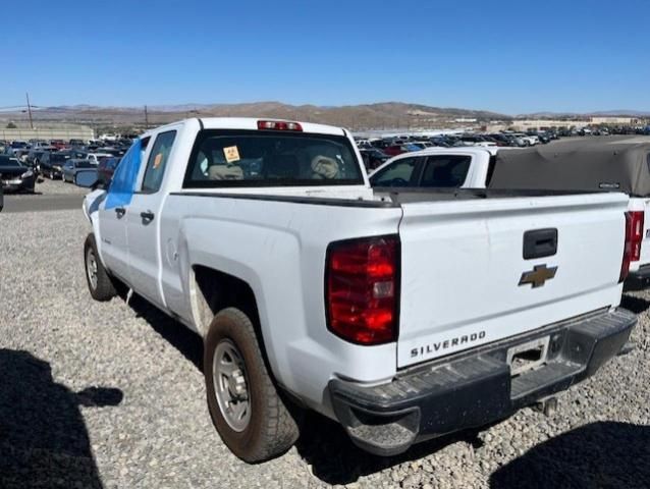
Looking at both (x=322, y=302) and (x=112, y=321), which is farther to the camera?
(x=112, y=321)

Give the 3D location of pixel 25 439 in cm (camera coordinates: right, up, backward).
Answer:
(-183, -120, -346)

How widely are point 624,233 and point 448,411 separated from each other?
5.68ft

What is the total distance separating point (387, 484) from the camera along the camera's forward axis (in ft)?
10.2

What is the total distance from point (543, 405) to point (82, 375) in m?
3.41

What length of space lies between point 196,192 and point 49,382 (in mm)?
1884

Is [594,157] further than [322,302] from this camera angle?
Yes

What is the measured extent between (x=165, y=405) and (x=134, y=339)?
1503 mm

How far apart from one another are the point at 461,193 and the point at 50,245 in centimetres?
862

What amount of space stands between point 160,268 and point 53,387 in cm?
124

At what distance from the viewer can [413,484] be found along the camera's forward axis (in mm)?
3094

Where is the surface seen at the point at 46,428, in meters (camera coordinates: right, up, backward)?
(-1.78, -1.17, -3.61)

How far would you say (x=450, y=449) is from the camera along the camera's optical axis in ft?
11.3

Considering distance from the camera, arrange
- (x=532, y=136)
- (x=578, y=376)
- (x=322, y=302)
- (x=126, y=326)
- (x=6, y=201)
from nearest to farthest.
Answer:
1. (x=322, y=302)
2. (x=578, y=376)
3. (x=126, y=326)
4. (x=6, y=201)
5. (x=532, y=136)

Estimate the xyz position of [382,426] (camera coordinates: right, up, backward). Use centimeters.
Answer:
(24, -77, -240)

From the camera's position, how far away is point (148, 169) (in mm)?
4672

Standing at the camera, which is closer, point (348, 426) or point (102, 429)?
point (348, 426)

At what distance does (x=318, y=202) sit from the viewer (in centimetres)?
258

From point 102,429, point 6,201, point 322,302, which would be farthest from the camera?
point 6,201

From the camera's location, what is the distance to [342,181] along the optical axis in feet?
16.0

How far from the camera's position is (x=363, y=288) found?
2318 mm

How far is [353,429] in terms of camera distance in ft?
7.97

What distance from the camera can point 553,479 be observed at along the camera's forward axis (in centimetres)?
314
